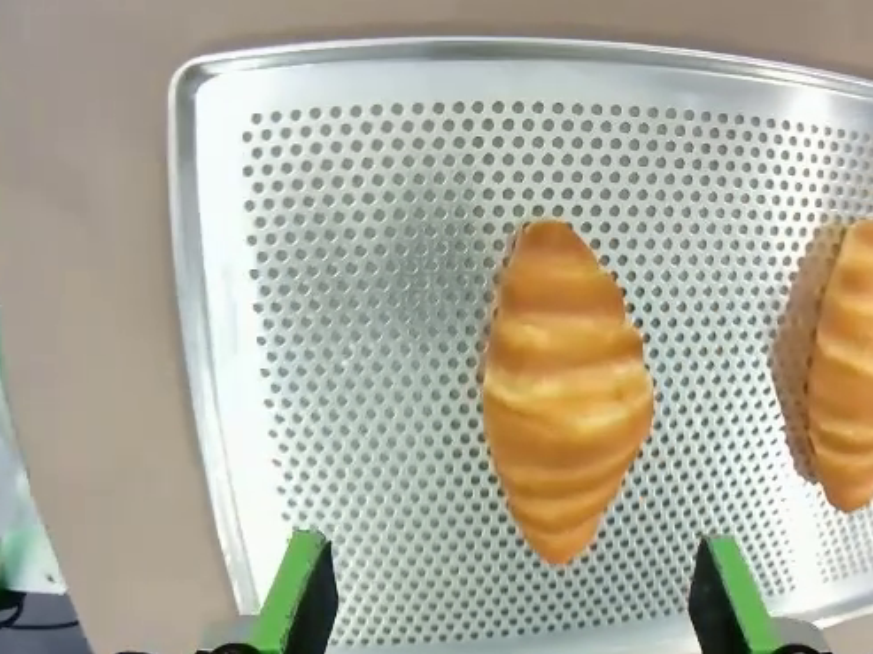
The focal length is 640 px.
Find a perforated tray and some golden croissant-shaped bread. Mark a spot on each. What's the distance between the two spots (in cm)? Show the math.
Perforated tray: at (356, 178), depth ~ 24.4 cm
Golden croissant-shaped bread: at (569, 389), depth ~ 23.3 cm
Gap in the image plane ~ 11.8 cm
Depth gap = 24.4 - 23.3 = 1.1 cm
Distance = sqrt(gap in the image plane**2 + depth gap**2) = sqrt(11.8**2 + 1.1**2) = 11.9 cm
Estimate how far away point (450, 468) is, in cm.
28.8
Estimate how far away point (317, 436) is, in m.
0.272
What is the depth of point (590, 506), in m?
0.258
